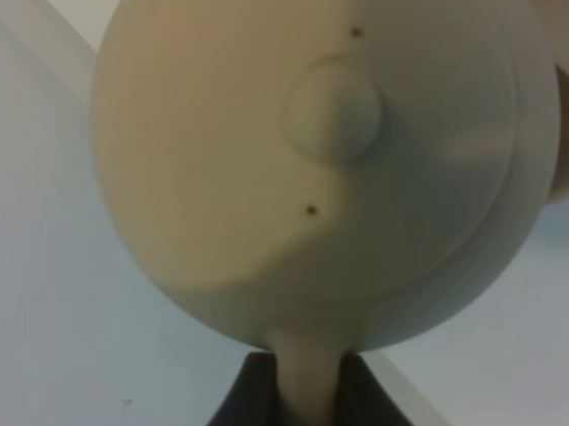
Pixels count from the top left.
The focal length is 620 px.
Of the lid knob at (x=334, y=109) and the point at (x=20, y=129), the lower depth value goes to the lid knob at (x=334, y=109).
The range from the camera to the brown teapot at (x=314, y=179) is 3.8 inches.
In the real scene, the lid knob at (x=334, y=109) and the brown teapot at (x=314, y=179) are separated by 0.4 inches, point to point.
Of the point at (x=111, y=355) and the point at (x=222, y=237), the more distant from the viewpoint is the point at (x=111, y=355).
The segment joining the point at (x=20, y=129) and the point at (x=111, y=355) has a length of 5.2 inches.
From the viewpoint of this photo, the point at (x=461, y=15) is 3.8 inches away.
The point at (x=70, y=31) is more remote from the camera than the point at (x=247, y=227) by 9.6 inches.
